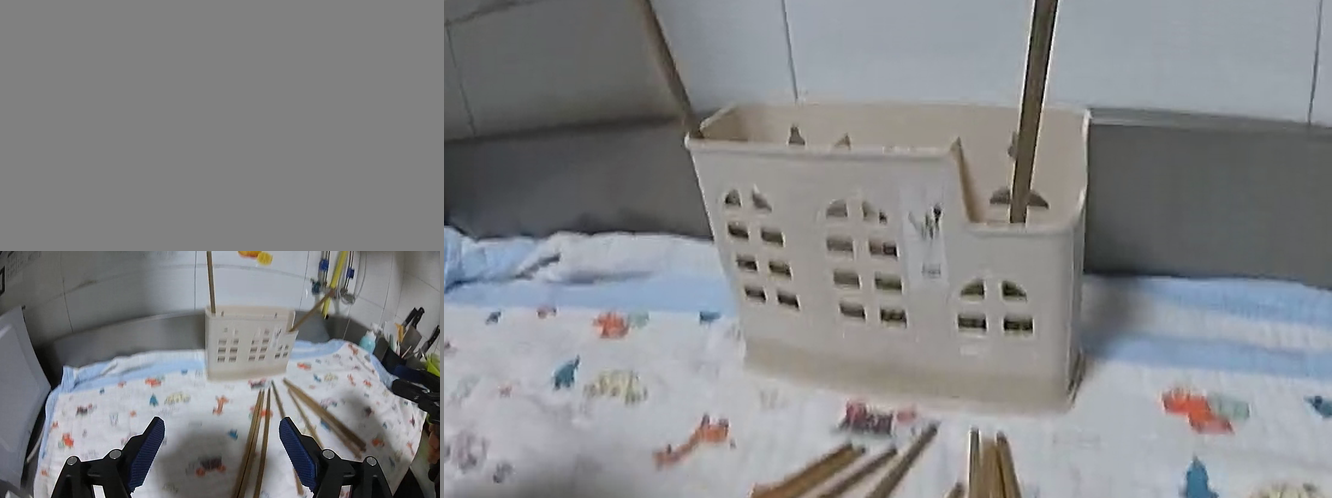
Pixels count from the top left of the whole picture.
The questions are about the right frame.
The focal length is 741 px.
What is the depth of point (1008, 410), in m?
0.38
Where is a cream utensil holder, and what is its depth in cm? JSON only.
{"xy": [896, 265], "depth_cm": 34.4}
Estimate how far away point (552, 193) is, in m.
0.52
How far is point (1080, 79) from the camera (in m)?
0.43
